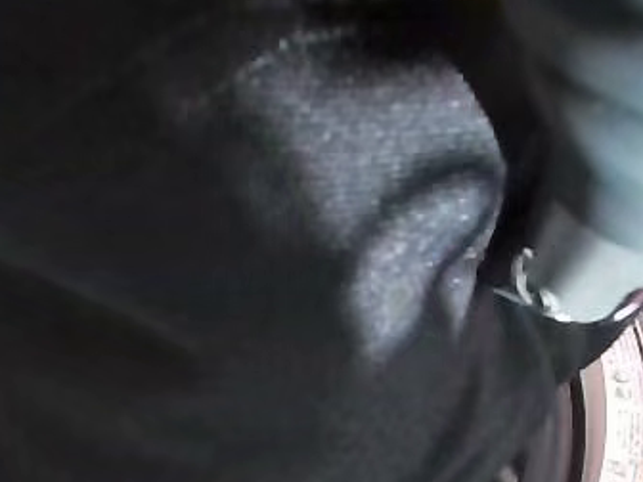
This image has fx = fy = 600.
What depth would a depth sensor at the camera report for the spot at pixel column 236, row 115 in cm?
=> 7.4 centimetres.
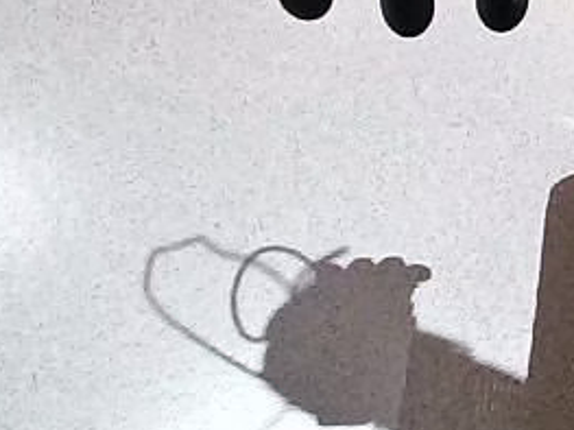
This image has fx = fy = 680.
What depth would a depth sensor at the camera report for the spot at pixel column 372, row 158 in cm?
=> 55.6 centimetres.
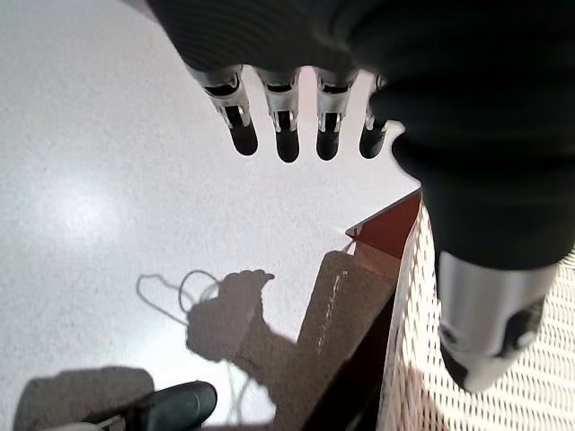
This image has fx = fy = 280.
What depth would a depth sensor at the camera report for the spot at pixel column 52, row 360 in cm?
=> 40.2 centimetres.
